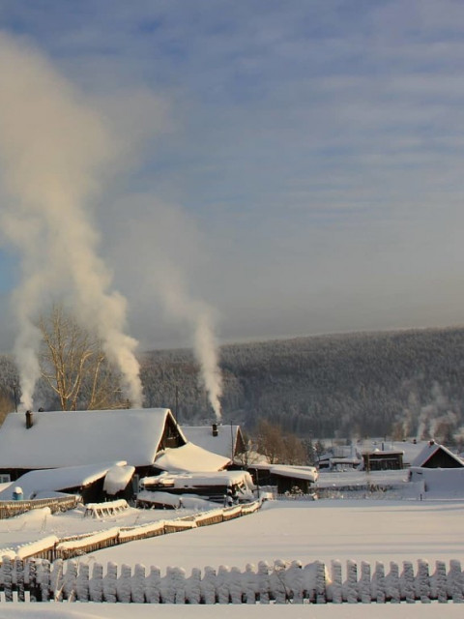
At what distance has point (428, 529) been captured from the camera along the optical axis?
81.0ft

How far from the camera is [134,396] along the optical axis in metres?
70.3

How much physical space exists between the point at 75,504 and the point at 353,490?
37093mm

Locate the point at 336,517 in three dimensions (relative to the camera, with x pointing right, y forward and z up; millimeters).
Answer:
(4014, 29750, -7973)

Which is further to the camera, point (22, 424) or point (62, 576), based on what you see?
point (22, 424)

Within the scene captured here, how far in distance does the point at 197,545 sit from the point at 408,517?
13.5 m

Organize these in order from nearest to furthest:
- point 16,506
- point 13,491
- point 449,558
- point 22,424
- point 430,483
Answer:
point 449,558 < point 16,506 < point 13,491 < point 22,424 < point 430,483

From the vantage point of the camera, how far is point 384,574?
1141cm

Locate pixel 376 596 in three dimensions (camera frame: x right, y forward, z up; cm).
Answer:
(212, 1141, -421)

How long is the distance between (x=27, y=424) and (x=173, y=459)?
9.83 metres

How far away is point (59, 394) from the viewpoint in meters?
59.7

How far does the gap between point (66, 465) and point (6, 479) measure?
13.5 ft

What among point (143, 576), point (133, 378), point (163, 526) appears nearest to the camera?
point (143, 576)

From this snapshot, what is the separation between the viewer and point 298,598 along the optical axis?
37.1 ft

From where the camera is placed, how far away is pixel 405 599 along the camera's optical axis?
452 inches

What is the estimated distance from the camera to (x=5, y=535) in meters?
21.1

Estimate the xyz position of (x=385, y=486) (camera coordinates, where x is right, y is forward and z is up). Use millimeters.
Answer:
(12448, 63156, -14412)

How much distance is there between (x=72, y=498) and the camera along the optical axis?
31.7 meters

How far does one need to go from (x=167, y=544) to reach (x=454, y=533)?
30.1ft

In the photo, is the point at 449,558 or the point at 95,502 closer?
the point at 449,558

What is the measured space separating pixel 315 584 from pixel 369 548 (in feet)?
25.7

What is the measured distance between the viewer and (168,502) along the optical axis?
36.9 metres

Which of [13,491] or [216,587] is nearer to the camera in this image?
[216,587]
